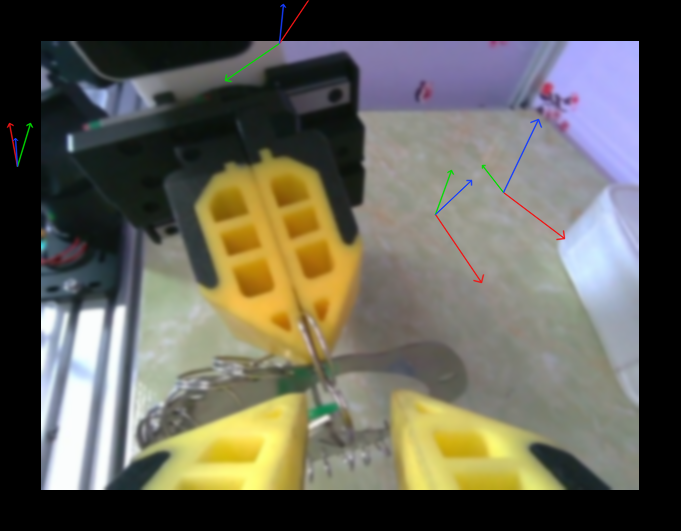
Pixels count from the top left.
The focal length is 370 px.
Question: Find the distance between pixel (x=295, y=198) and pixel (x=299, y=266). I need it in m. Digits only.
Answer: 0.026

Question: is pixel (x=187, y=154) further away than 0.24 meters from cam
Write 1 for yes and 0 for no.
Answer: 0

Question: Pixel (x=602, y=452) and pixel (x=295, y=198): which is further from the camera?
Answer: pixel (x=602, y=452)

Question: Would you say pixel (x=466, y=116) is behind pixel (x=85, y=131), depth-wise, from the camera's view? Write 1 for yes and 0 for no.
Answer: 1

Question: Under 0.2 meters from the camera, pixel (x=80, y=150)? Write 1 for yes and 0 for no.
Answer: 1

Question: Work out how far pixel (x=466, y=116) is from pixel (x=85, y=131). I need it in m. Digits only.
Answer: 0.679

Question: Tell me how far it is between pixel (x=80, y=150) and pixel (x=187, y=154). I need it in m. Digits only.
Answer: 0.030

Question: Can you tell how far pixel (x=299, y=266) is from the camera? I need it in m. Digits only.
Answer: 0.109

